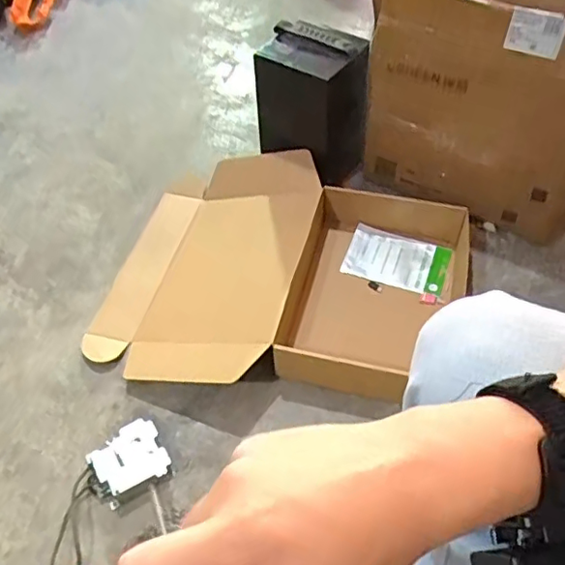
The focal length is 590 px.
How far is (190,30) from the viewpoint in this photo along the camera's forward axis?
1.540m

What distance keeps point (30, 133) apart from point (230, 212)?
1.811 feet

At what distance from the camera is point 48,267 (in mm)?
1083

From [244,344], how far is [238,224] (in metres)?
0.293

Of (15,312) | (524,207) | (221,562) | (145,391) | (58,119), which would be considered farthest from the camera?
(58,119)

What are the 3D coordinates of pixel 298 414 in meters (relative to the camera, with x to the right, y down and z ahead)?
(0.024, 0.197, 0.873)

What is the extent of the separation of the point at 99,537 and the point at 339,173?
0.779 metres

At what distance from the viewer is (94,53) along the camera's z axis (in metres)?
1.453

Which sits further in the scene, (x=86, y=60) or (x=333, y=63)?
(x=86, y=60)

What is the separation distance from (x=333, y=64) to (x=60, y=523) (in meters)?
0.810

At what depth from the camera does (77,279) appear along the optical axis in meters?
1.060

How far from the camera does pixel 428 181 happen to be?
1202 mm

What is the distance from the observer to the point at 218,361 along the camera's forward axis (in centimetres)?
87.3

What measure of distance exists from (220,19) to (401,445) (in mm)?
1578

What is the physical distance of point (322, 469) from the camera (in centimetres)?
23.0

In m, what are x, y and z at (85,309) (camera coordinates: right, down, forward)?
(-0.343, 0.046, 1.021)

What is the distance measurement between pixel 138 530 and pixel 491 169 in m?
0.877

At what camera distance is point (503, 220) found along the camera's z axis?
3.614 feet

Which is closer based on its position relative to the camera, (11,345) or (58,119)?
(11,345)

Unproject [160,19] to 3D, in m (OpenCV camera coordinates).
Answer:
(-0.319, -0.685, 1.526)

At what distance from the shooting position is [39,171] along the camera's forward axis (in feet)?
4.101

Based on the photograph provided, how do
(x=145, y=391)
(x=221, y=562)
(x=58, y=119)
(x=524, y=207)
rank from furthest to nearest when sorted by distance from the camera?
(x=58, y=119), (x=524, y=207), (x=145, y=391), (x=221, y=562)

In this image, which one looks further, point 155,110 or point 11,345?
point 155,110
